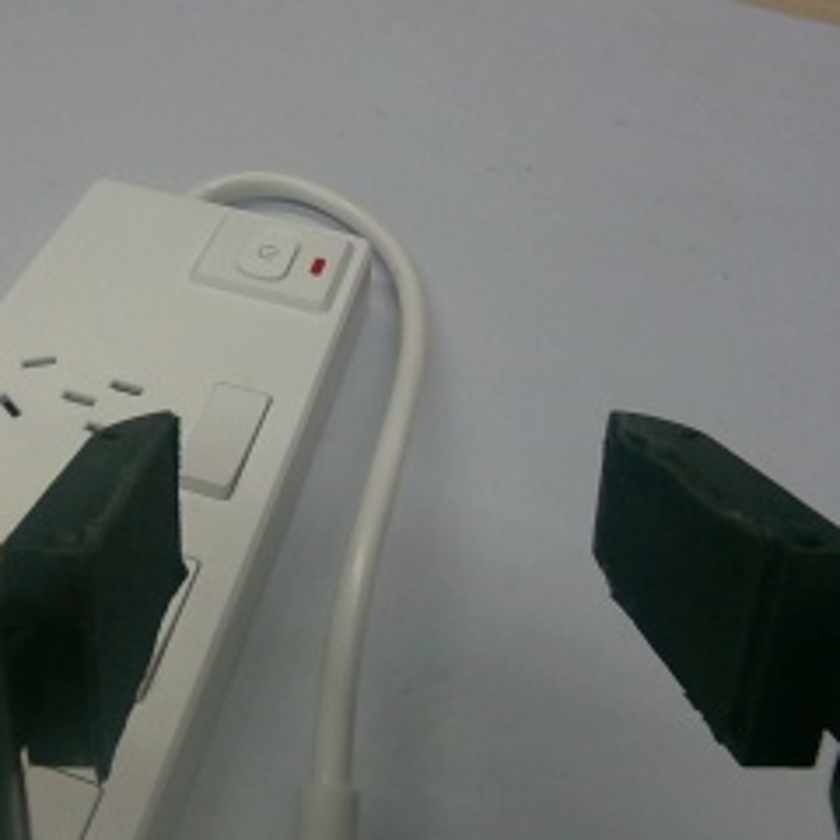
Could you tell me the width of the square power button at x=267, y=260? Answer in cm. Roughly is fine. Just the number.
4

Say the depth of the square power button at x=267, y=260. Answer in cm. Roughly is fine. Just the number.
20

